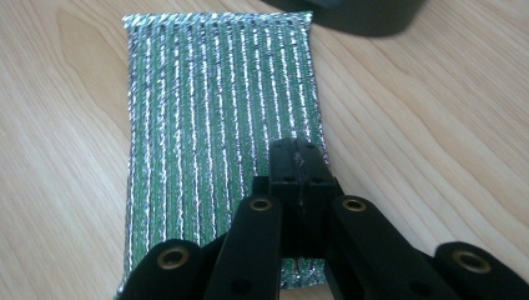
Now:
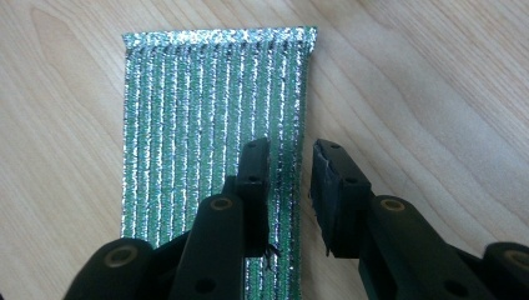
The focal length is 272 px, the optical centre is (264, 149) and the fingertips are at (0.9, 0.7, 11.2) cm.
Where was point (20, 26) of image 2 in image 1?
[40, 25]
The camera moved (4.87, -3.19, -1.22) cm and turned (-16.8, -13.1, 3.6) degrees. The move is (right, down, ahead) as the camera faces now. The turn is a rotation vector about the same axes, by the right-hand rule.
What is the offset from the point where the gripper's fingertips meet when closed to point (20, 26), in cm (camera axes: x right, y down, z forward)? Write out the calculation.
Match in image 1: (40, 25)
Lens distortion: small
Without the rotation = (40, 25) rotated by (16.8, 13.1, -3.6) degrees = (92, -44)
Parallax in x = 92 - 20 = 72 px
Pixels from centre = 92 - 264 = -172 px
Depth = (focal length * move right - pixels from centre * move ahead) / parallax = (272 * 4.87 - (-172) * (-1.22)) / 72 = (1324.64 - 209.84) / 72 = 1114.8 / 72 = 15.5 cm
Right of the camera = (x - centre x) * depth / focal length = (20 - 264) * 15.5 / 272 = -13.9 cm
Down from the camera = (y - centre y) * depth / focal length = (26 - 149) * 15.5 / 272 = -7.0 cm
From the fingertips = (right, down, depth) - fingertips = (-13.9, -7.0, 15.5) - (0.9, 0.7, 11.2) = (-14.8, -7.7, 4.3) cm
Between the fingers? no
